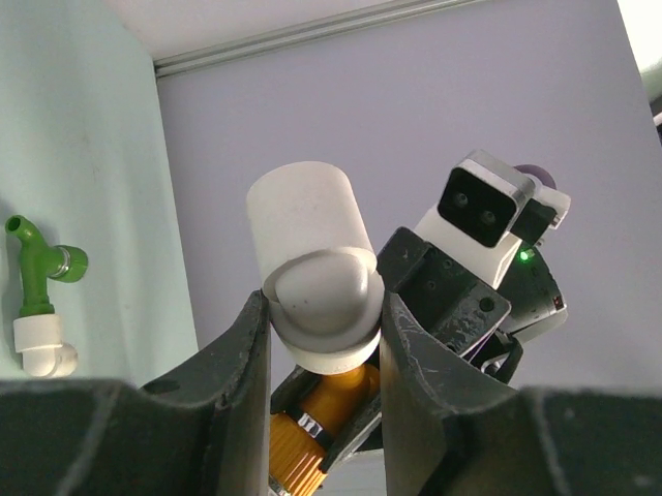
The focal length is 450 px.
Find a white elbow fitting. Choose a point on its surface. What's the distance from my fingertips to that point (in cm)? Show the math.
Where the fingertips would meet: pixel (331, 302), depth: about 14.9 cm
White elbow fitting: pixel (314, 255), depth: about 11.9 cm
Forward = object depth - fingertip depth = 11.9 - 14.9 = -3.0 cm
Right of the fingertips: about -0.4 cm
Down from the fingertips: about -1.6 cm
Distance = sqrt(forward^2 + right^2 + down^2) = sqrt((-3.0)^2 + (-0.4)^2 + (-1.6)^2) = 3.4 cm
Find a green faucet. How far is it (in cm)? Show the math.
Pixel: (50, 262)
Edges: (21, 266), (87, 255)
Span in the image = sqrt((87 - 21)^2 + (266 - 255)^2) = 67 px
Physical span: about 6.3 cm
Depth = focal length * physical span / span in the image = 450 * 6.3 / 67 = 42.3 cm
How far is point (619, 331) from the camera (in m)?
0.806
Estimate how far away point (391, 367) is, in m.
0.110
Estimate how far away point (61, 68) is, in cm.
55.7
